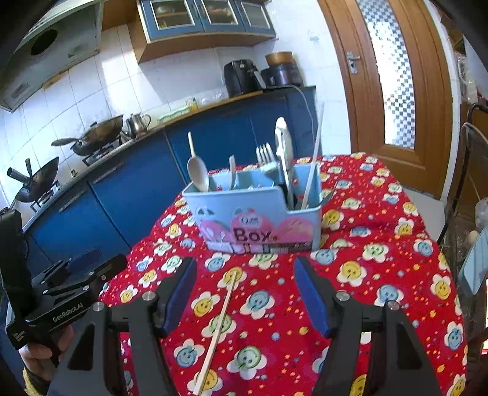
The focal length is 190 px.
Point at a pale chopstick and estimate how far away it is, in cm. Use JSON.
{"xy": [310, 178], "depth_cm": 24.2}
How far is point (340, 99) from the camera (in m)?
1.12
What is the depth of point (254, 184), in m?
0.28
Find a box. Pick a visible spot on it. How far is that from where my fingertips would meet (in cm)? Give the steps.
Where the fingertips would meet: pixel (246, 263), depth ~ 12.9 cm
Box: pixel (248, 219), depth ~ 24.3 cm
Ahead = object depth - fingertip depth = 24.3 - 12.9 = 11.4 cm
Right of the fingertips ~ 0.4 cm
Down from the fingertips ~ -2.7 cm
Total distance = sqrt(ahead**2 + right**2 + down**2) = sqrt(11.4**2 + 0.4**2 + (-2.7)**2) = 11.7 cm
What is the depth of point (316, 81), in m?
1.16
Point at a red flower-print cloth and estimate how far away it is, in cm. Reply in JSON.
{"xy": [378, 253], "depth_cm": 20.1}
